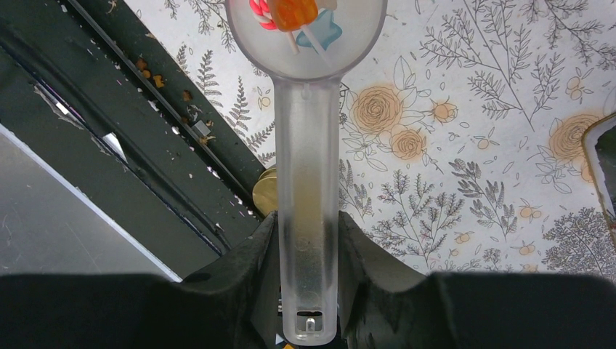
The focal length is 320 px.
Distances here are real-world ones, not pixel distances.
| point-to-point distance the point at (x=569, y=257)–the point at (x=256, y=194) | 32.6cm |
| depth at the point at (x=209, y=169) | 28.5cm |
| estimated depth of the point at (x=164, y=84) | 25.9cm |
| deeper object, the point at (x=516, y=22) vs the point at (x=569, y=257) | the point at (x=569, y=257) |
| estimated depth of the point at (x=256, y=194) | 29.3cm |
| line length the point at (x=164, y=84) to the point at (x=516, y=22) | 27.5cm |
